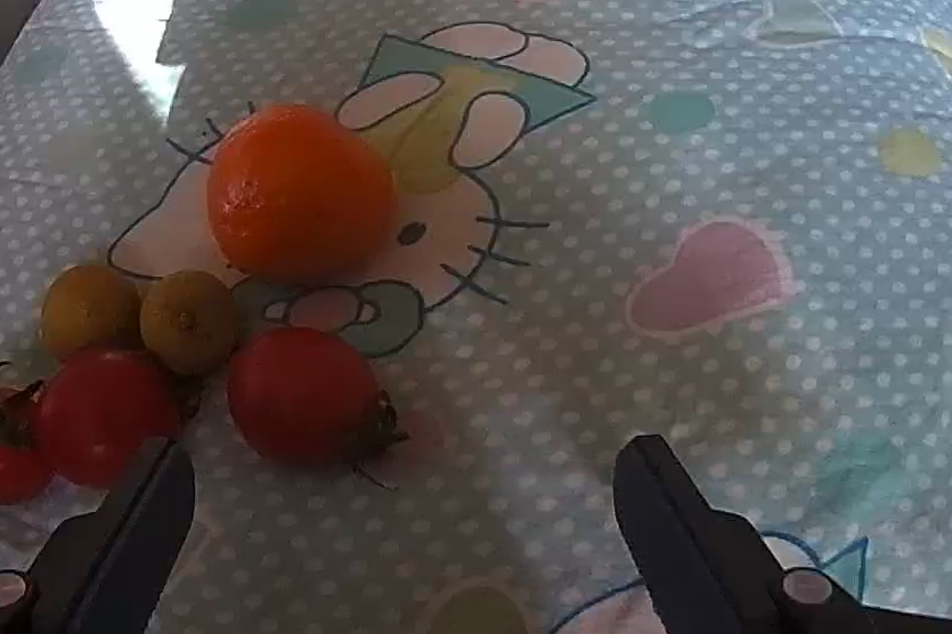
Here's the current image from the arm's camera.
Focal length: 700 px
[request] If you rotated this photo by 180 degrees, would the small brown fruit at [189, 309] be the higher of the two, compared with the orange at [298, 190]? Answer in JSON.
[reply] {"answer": "yes"}
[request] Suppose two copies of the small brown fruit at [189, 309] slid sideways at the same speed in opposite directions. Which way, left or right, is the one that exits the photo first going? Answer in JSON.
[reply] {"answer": "left"}
